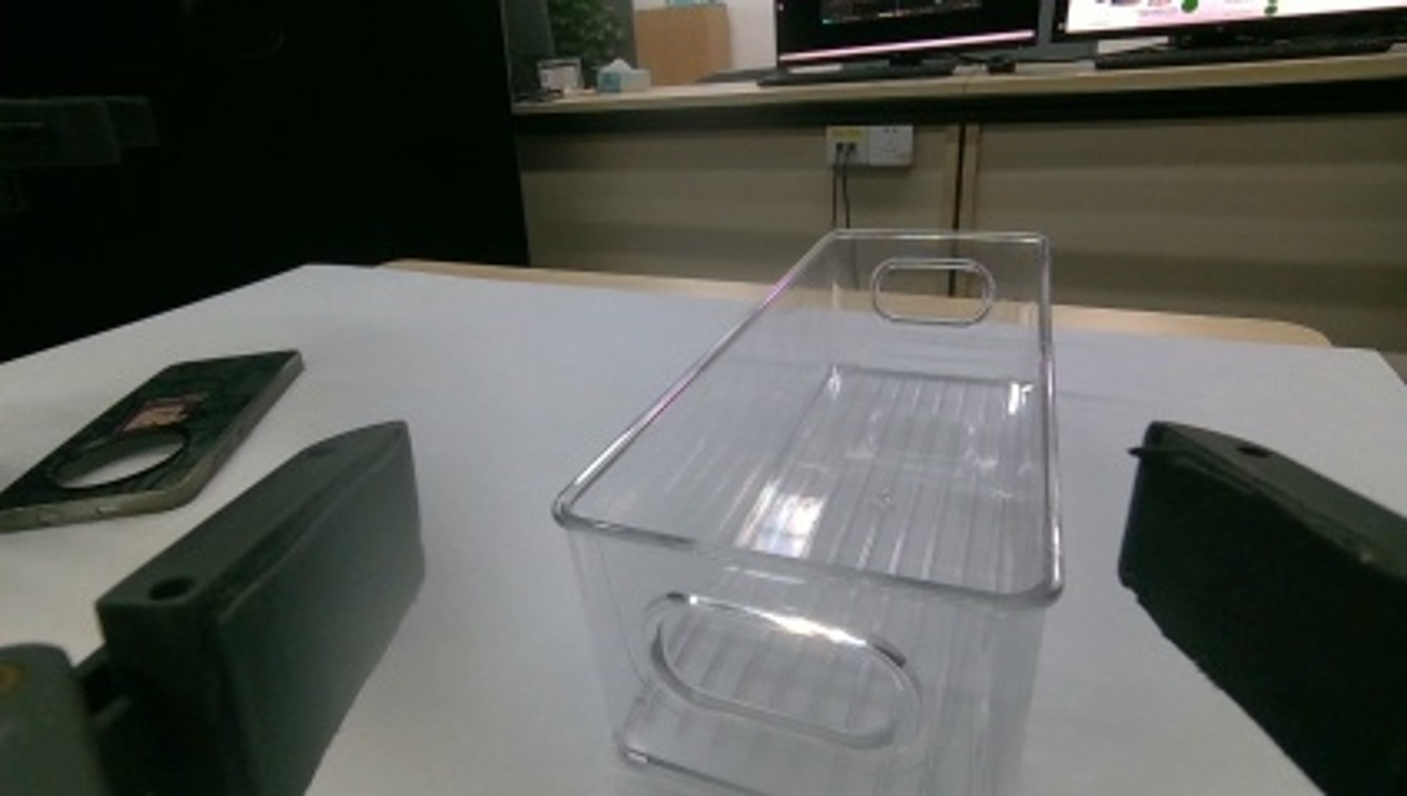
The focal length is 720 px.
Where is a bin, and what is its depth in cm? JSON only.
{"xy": [847, 482], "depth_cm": 29.0}
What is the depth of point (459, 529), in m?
0.278
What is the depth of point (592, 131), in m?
1.653
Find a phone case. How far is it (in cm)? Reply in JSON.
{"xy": [147, 436], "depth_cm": 34.7}
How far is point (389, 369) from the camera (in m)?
0.433
